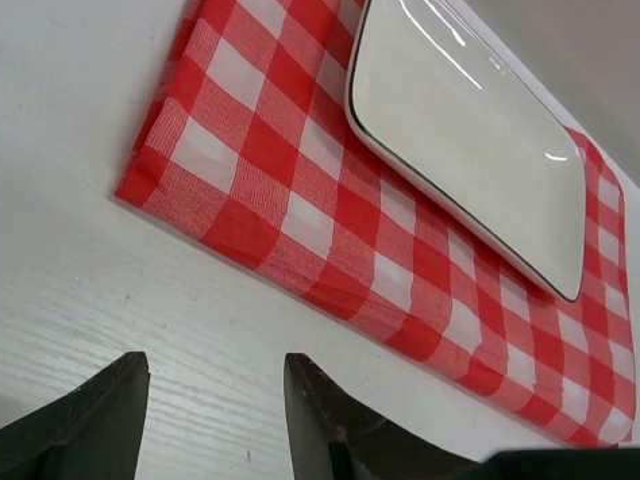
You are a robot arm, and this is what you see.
Query: If the image were mistakenly rotated a full 360 degrees, which side of centre would the plate at pixel x=436, y=103 land on, right or left?
Result: right
Query: Moving the plate at pixel x=436, y=103 away from the photo's centre by pushing: which side is the pusher on, left or right?
Result: left
